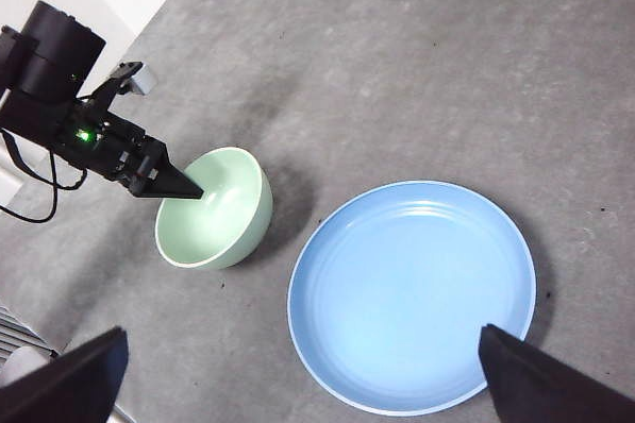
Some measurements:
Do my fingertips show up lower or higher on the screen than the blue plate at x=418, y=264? Lower
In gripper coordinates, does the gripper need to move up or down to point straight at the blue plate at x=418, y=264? Down
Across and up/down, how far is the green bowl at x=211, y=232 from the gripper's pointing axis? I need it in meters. Left by 0.100m and down by 0.123m
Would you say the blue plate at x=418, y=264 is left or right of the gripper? Right
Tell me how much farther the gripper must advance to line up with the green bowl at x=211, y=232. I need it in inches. Approx. 15.0in
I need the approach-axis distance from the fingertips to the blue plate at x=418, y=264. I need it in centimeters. Approx. 26.5cm
